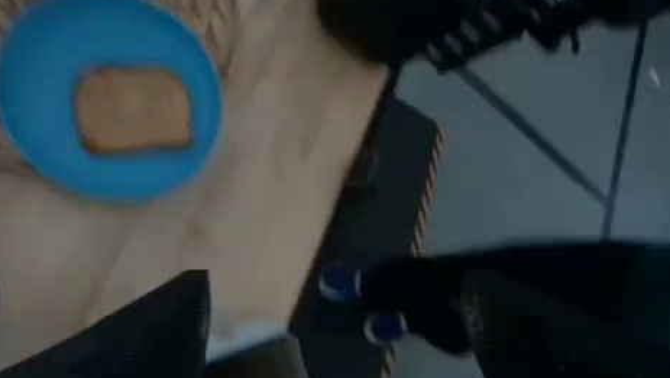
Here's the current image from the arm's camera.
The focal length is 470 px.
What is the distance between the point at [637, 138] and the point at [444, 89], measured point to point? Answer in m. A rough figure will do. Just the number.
1.6

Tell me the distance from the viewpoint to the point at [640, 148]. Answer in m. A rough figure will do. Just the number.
2.9

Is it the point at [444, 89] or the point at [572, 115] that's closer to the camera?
point at [444, 89]

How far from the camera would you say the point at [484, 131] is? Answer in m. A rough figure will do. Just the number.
2.2

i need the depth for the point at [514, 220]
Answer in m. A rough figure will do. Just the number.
2.2

